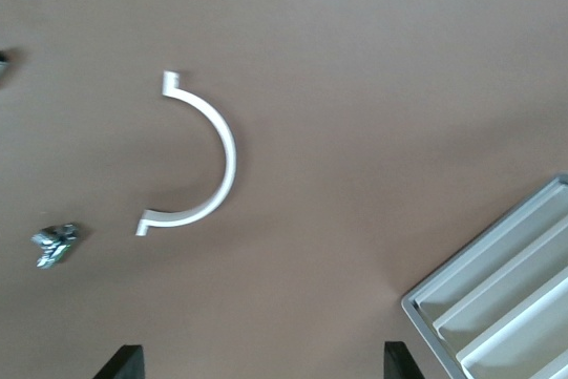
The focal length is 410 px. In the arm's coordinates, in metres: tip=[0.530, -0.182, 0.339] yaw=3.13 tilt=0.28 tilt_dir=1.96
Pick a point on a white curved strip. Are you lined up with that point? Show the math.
White curved strip: pixel (152, 219)
Spot straight below the gripper: (251, 155)
Offset right in the picture ≈ -0.121 m
Offset up in the picture ≈ -0.070 m
Picture right, in the arm's axes = (cos(yaw), sin(yaw)) = (cos(3.13), sin(3.13)) = (-1.000, 0.012)
Picture up, in the arm's axes = (-sin(yaw), cos(yaw)) = (-0.012, -1.000)
Move = offset right · picture right + offset up · picture up = -0.121 · (-1.000, 0.012) + (-0.070) · (-0.012, -1.000) = (0.122, 0.069) m
Target = tip + move = (0.530, -0.182) + (0.122, 0.069) = (0.652, -0.113) m
Length of the move = √(0.122² + 0.069²) = 0.140 m
Lined up (within 0.02 m)? 0.140 ≥ 0.02, so no
